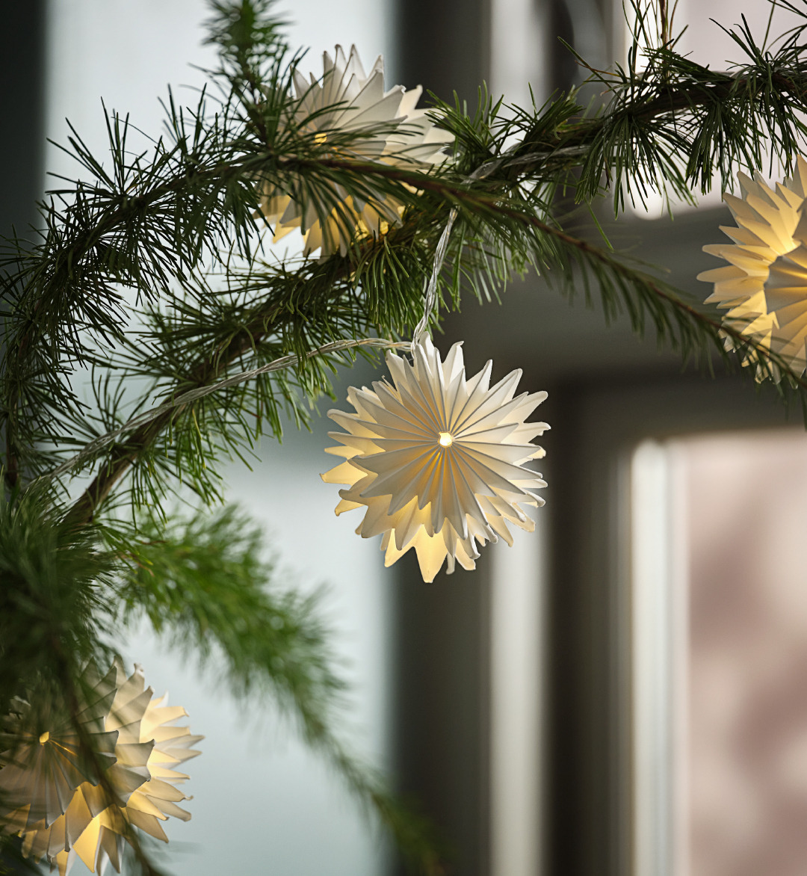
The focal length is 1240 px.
Input: How far is the glowing star ornament at column 438, row 458 from the spot at pixel column 386, row 104 (inches)? Round it.
Output: 4 inches.
Input: How far does the spot at pixel column 391, row 184 lie from the point of view of this shot?
[A] 7 inches
[B] 12 inches
[C] 39 inches
[D] 22 inches
Output: B
Input: How far into the scene is the glowing star ornament at column 438, row 458, counting from the camera?
[A] 21 inches
[B] 13 inches
Output: B
